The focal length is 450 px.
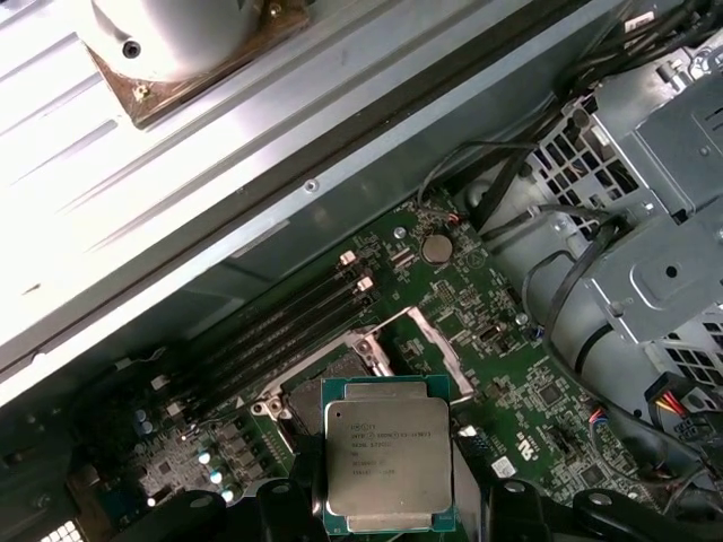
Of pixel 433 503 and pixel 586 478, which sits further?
pixel 586 478

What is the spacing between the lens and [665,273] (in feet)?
0.73

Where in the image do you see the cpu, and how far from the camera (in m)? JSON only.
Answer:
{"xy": [389, 461], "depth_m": 0.150}

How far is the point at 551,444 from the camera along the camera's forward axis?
0.966 ft

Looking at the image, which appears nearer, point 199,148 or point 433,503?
point 433,503

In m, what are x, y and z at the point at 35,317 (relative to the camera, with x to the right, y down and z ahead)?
(-0.239, 0.030, 0.324)

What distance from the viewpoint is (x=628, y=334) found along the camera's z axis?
0.22 m

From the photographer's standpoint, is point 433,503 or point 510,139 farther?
point 510,139

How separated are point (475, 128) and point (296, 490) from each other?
0.21 metres

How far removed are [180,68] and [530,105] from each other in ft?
0.81

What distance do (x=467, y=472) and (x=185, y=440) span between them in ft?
0.77

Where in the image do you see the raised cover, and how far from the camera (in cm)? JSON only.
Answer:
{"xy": [435, 338], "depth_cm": 30.2}

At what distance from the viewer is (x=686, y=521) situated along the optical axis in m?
0.29

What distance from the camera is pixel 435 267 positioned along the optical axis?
308mm

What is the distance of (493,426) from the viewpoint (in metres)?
0.30

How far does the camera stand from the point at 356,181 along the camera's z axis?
0.686 feet

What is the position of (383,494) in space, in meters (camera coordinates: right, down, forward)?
(0.007, 0.072, 0.148)

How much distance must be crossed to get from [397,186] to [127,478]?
264 millimetres

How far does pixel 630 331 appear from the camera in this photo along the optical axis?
0.22 metres
